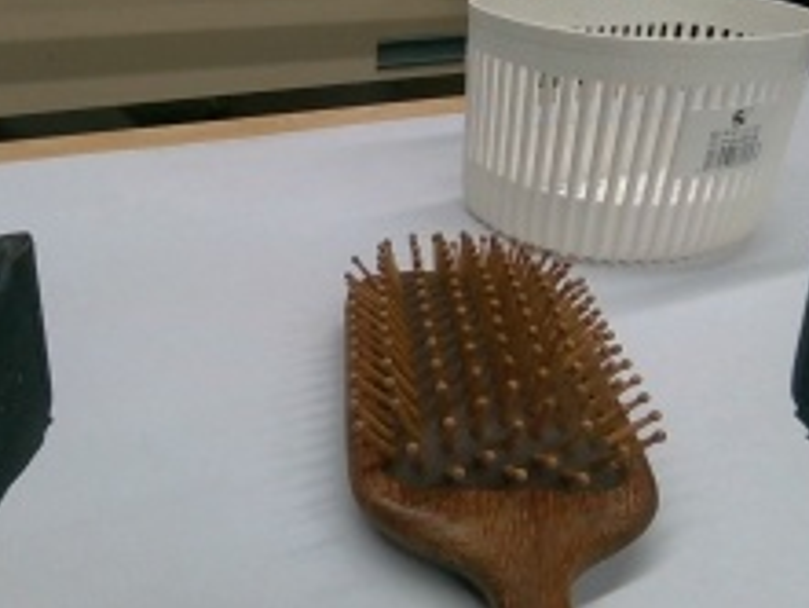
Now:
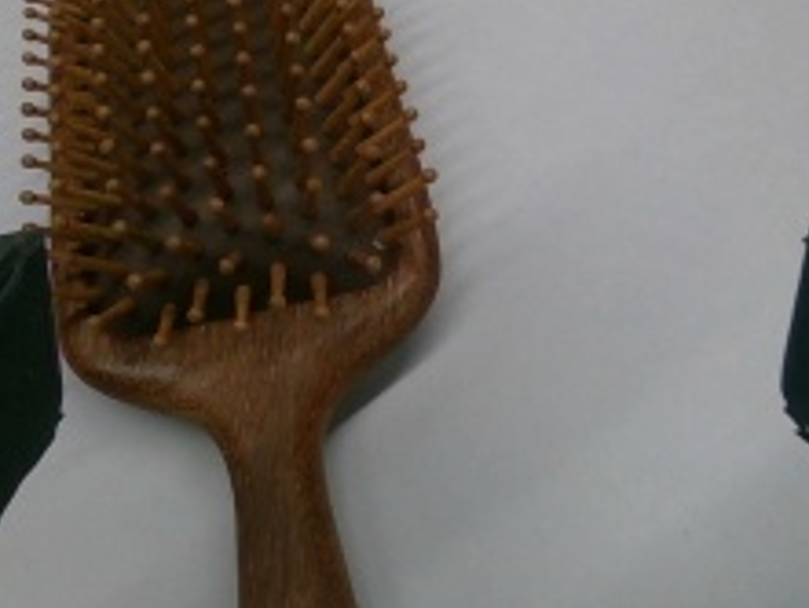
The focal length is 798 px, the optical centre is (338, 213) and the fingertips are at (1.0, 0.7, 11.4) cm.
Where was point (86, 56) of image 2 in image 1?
[377, 326]
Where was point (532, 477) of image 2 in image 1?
out of view
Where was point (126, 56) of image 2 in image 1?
[416, 324]
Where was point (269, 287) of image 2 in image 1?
[527, 471]
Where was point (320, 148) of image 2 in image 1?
[557, 404]
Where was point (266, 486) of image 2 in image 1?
[531, 605]
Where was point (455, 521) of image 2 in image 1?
out of view
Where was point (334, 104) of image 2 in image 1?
[567, 375]
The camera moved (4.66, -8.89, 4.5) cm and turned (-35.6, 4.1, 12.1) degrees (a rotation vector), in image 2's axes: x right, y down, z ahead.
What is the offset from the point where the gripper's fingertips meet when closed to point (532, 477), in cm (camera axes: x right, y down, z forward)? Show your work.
Match in image 1: out of view, so can't triangulate
Depth ≈ 15.6 cm
Right of the camera = (x - centre x) · depth / focal length = (532 - 338) · 15.6 / 798 = 3.8 cm
Down from the camera = (y - centre y) · depth / focal length = (477 - 213) · 15.6 / 798 = 5.2 cm
From the fingertips = (right, down, depth) - fingertips = (3.8, 5.2, 15.6) - (1.0, 0.7, 11.4) = (2.8, 4.5, 4.2) cm
Between the fingers? no
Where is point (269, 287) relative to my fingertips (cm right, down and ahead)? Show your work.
Match in image 1: (527, 471)
Lens distortion: small
With the camera's turn undone = (527, 471) rotated by (35.6, -4.1, -12.1) degrees = (464, -78)
Shift in y = -78 - 287 = -365 px
Pixels from centre = -78 - 213 = -291 px
Depth = (focal length · move down - pixels from centre · move ahead) / shift = (798 · (-8.89) - (-291) · 4.5) / (-365) = (-7094.22 - (-1309.5)) / (-365) = -5784.72 / (-365) = 15.8 cm
Right of the camera = (x - centre x) · depth / focal length = (269 - 338) · 15.8 / 798 = -1.4 cm
Down from the camera = (y - centre y) · depth / focal length = (287 - 213) · 15.8 / 798 = 1.5 cm
From the fingertips = (right, down, depth) - fingertips = (-1.4, 1.5, 15.8) - (1.0, 0.7, 11.4) = (-2.4, 0.8, 4.4) cm
Between the fingers? no
